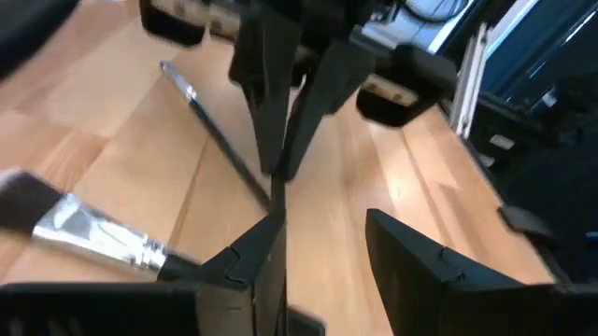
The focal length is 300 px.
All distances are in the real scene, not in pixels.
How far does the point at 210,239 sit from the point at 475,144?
526mm

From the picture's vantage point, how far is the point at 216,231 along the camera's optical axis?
0.142 m

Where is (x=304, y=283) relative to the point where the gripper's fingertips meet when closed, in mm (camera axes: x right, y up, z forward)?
(-9, -34, 33)

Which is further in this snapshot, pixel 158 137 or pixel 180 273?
pixel 158 137

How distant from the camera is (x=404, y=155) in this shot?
27.7 centimetres

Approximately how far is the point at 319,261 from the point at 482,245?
146mm

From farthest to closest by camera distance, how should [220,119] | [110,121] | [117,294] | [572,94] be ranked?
[572,94] > [220,119] > [110,121] > [117,294]

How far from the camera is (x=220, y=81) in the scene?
0.236 meters

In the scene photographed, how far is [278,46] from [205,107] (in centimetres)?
8.6

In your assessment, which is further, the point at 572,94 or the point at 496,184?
the point at 572,94

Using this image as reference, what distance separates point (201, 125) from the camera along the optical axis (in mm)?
190

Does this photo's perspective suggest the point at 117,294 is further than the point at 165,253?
No

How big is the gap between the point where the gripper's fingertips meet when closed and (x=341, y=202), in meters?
0.087

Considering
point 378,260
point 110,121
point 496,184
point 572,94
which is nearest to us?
point 378,260

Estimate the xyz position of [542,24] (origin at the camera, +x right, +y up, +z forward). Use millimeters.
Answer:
(1726, 1047, 2142)

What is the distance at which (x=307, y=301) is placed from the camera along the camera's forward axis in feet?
0.449

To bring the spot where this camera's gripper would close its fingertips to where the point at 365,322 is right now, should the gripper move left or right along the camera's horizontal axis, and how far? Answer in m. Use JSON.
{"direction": "right", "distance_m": 0.020}

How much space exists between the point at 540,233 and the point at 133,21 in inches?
15.17

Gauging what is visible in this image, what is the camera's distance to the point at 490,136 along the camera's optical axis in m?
0.520

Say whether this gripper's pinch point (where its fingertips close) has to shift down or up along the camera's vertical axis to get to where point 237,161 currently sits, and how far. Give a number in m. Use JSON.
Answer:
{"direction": "up", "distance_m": 0.025}

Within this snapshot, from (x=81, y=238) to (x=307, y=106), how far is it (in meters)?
0.108

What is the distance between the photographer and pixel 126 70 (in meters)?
0.199

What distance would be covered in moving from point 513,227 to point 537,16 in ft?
9.076

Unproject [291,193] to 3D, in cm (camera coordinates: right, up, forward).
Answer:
(-0.5, -1.4, 18.2)

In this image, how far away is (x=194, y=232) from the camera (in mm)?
137

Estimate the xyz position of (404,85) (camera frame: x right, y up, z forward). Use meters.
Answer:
(0.061, 0.051, 0.180)

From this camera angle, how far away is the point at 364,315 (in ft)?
0.472
